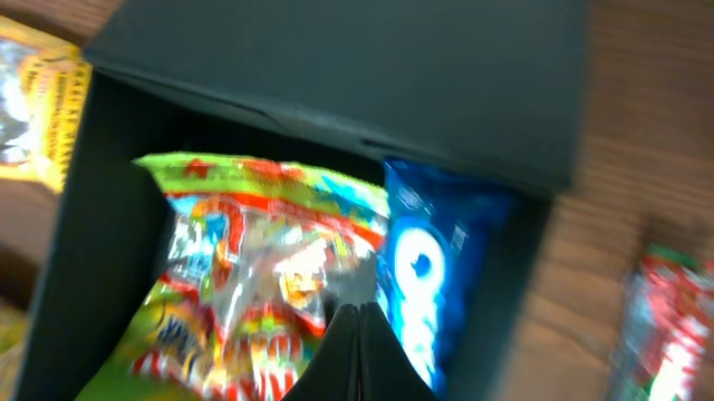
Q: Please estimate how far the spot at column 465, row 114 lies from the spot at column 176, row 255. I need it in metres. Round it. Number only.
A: 0.18
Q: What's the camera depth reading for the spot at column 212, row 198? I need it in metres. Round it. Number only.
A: 0.20
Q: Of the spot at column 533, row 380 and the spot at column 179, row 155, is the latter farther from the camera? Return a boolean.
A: False
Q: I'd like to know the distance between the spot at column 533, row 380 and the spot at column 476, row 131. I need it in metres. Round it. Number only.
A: 0.16
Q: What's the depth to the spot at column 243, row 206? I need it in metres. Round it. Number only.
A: 0.19
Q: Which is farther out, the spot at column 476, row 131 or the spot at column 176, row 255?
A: spot at column 176, row 255
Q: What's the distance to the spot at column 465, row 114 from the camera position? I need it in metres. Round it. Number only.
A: 0.14
